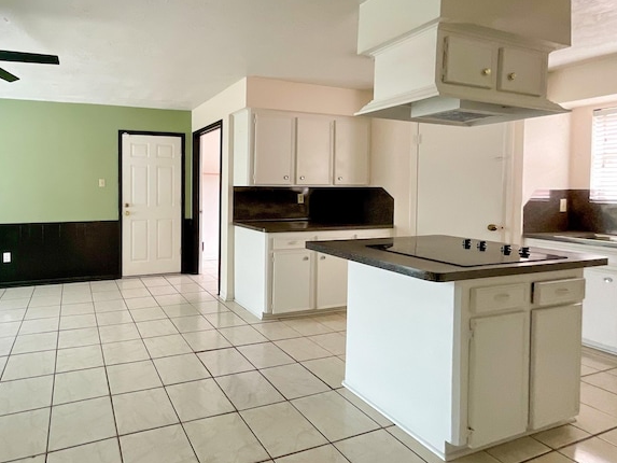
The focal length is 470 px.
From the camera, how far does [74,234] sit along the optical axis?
5945mm

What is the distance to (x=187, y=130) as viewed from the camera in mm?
6429

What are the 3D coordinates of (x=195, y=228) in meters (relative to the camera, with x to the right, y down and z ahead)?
(-1.55, -0.04, 6.48)

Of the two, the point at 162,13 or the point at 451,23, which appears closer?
the point at 451,23

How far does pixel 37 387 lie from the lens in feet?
9.41

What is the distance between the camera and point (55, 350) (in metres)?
3.51

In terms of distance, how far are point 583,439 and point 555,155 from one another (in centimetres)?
262

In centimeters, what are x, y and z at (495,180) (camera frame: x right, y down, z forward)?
(155, -42, 393)

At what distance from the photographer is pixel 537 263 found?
7.29 feet

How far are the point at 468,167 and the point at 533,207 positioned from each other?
2.08ft

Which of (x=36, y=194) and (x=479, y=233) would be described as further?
(x=36, y=194)

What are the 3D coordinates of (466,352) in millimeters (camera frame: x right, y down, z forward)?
(694, 532, 2081)

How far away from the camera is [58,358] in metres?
3.35

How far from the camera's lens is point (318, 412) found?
2.57 m

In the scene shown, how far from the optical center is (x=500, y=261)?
2.26 meters

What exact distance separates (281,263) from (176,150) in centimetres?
293

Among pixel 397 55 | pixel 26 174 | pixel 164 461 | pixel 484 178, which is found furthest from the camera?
pixel 26 174

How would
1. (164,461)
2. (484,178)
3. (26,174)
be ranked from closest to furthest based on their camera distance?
(164,461) < (484,178) < (26,174)

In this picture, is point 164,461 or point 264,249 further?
point 264,249

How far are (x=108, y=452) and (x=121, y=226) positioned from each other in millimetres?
4437

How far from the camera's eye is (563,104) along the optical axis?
3.98m

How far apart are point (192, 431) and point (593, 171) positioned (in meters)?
3.84

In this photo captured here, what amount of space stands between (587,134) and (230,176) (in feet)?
10.9
